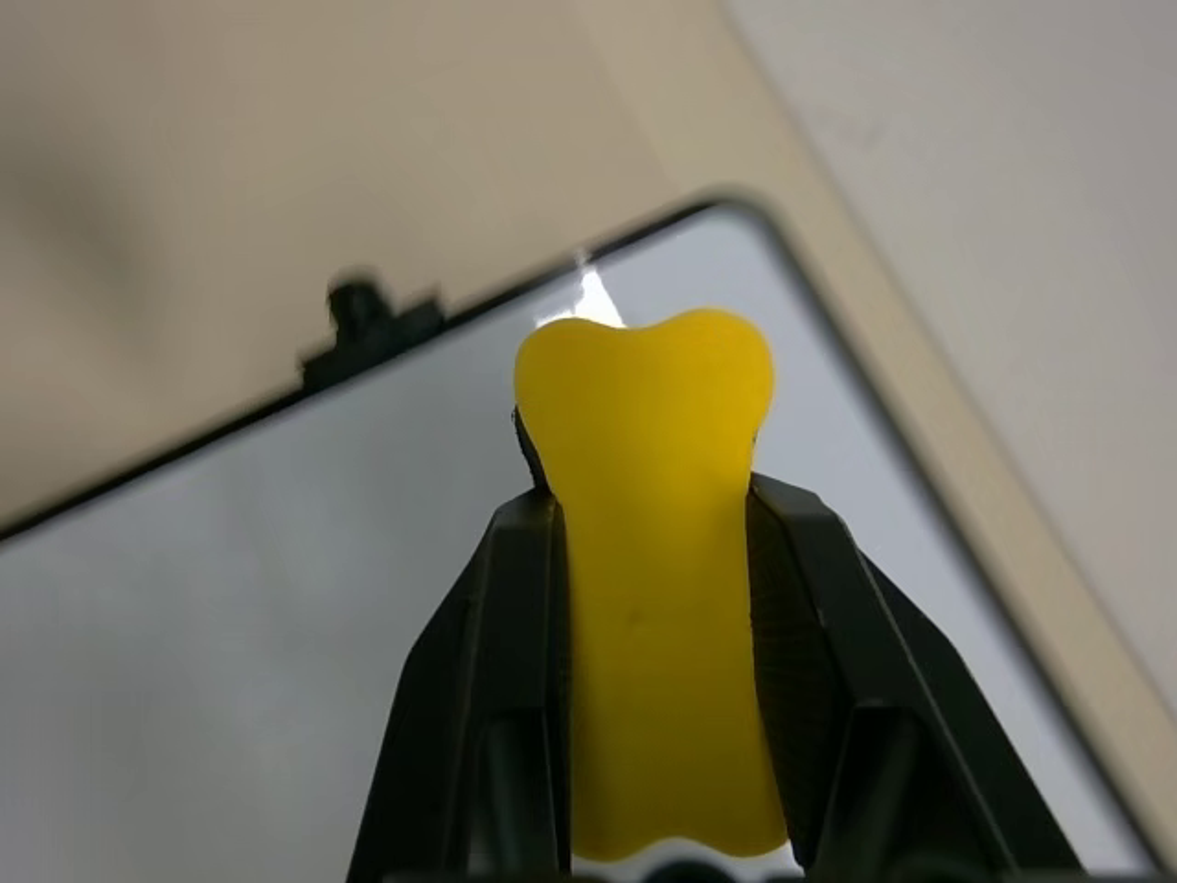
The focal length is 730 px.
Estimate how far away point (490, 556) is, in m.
0.079
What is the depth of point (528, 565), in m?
0.076
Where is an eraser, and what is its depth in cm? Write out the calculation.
Position in the image: (648, 606)
Endpoints: (642, 328), (656, 841)
Size in the image = √((656 − 642)² + (841 − 328)²) = 513 px
Physical size ≈ 6.3 cm
Distance from the camera = focal length × physical size / size in the image = 730 × 6.3 / 513 = 9.0 cm
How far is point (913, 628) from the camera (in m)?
0.071
